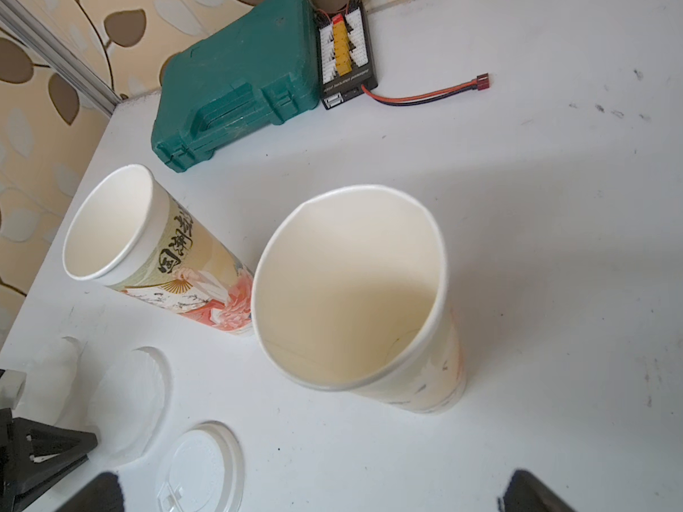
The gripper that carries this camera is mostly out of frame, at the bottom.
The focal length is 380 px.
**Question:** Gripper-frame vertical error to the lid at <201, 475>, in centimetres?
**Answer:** Move the gripper 21.0 centimetres down.

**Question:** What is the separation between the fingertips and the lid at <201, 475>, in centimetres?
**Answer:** It measures 28.4 centimetres.

